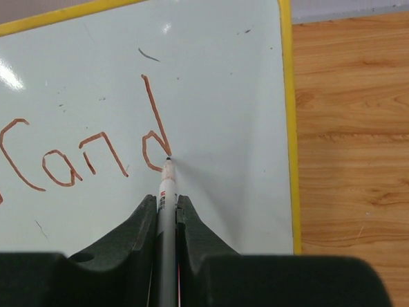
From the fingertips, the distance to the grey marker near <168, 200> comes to 1.4 cm.
